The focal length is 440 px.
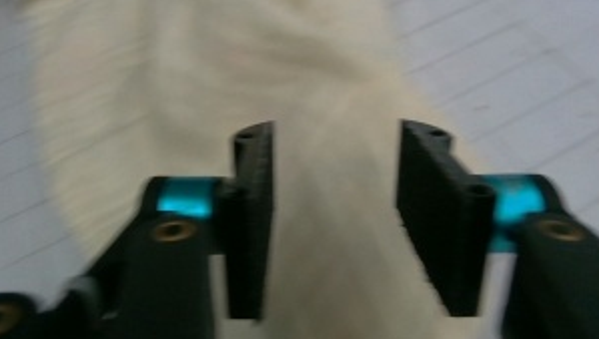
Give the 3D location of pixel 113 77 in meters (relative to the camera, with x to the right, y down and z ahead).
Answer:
(-0.086, -0.042, 0.197)

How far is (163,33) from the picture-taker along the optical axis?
0.20m

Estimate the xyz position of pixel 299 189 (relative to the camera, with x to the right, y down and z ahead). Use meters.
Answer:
(0.000, 0.007, 0.158)

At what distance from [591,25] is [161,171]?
0.625 ft

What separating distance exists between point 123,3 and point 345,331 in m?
0.19

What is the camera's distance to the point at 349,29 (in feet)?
0.62

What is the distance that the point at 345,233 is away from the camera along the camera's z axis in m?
0.15

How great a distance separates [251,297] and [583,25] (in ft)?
0.62

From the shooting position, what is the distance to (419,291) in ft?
0.45

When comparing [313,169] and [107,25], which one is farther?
[107,25]

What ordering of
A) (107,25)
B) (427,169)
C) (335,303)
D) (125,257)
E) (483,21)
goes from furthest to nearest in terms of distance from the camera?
(107,25), (483,21), (335,303), (427,169), (125,257)

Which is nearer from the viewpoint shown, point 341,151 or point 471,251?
point 471,251

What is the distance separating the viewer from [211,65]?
189 millimetres

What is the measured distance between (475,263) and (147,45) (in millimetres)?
181

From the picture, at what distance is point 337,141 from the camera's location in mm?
165

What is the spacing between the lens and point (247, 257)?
0.253ft

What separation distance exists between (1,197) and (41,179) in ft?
0.05

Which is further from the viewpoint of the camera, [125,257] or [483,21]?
[483,21]

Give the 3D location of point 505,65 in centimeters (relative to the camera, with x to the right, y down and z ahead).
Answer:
(8.5, -4.3, 17.8)

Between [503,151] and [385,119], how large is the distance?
0.04m

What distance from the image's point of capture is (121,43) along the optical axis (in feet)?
0.68

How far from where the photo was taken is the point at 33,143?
0.597 feet

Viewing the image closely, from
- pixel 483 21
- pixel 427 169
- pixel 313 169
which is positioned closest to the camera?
pixel 427 169
